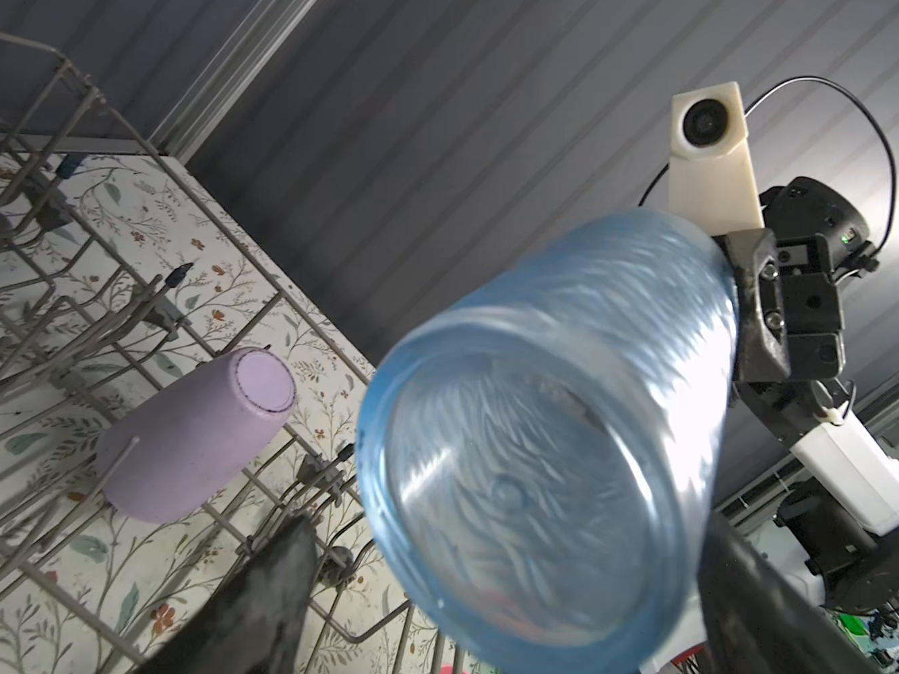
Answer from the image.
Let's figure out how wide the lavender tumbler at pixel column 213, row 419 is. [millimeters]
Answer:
about 69 mm
